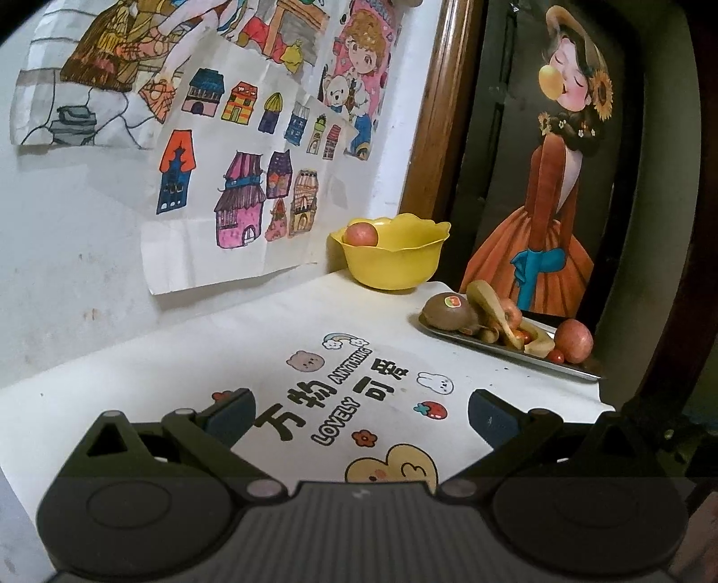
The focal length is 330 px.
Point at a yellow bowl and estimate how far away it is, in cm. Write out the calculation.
Pixel: (404, 258)
Endpoints: (346, 257), (441, 247)
Span in the image = sqrt((441 - 346)^2 + (257 - 247)^2) = 96 px
Actual span ≈ 16.4 cm
Distance from the camera = focal length * actual span / span in the image = 330 * 16.4 / 96 = 56.4 cm
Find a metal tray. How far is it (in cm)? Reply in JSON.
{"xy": [587, 371], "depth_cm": 39.1}
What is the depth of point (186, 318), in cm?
32.0
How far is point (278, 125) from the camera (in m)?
0.352
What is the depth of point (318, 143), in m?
0.459
